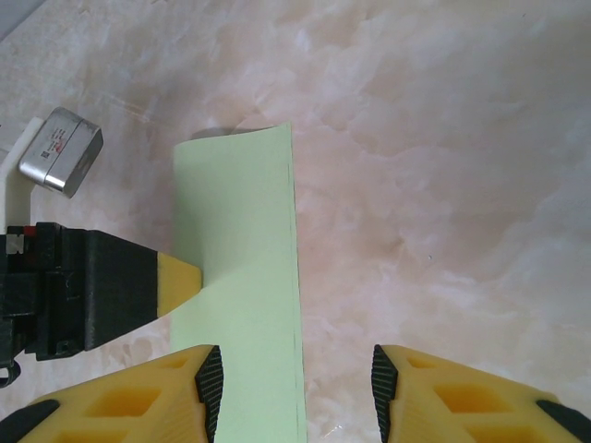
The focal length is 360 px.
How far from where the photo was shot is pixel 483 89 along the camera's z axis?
0.163m

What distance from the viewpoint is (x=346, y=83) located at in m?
0.204

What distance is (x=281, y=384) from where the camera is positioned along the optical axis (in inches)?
8.06

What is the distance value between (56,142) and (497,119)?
219 mm

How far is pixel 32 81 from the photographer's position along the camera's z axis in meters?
0.483

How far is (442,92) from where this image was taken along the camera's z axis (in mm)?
173

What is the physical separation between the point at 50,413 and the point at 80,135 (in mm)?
175

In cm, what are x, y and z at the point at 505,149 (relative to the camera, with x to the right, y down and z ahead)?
(9.0, -3.2, 15.5)

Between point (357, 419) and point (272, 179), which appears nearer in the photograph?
point (357, 419)

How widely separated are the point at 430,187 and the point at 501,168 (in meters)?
0.030

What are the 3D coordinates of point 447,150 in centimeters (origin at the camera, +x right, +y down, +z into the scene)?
(7.1, -3.5, 16.9)

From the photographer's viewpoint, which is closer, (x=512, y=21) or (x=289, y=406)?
(x=512, y=21)

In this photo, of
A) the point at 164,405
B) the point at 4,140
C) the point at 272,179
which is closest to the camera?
the point at 164,405

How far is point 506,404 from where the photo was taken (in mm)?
62

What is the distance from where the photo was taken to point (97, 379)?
0.237 ft

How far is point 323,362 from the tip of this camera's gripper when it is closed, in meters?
0.106

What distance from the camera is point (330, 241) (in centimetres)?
19.8

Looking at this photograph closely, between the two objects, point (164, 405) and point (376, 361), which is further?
point (376, 361)

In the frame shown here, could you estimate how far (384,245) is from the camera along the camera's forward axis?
18.0 centimetres

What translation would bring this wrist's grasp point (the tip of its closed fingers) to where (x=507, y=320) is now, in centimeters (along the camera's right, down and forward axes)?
(8.6, 0.4, 5.4)

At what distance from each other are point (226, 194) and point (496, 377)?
0.203 metres

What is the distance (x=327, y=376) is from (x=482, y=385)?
132 mm

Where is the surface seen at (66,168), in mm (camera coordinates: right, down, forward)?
(-122, -30, 191)

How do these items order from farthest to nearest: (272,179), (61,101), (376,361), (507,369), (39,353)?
(61,101), (272,179), (39,353), (507,369), (376,361)

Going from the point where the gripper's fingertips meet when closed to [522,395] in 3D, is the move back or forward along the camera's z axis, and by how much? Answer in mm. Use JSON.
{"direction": "back", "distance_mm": 29}

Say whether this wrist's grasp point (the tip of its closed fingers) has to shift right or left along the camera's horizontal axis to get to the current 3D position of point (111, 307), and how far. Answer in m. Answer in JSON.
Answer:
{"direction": "left", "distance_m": 0.092}

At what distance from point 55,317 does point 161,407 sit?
0.145 metres
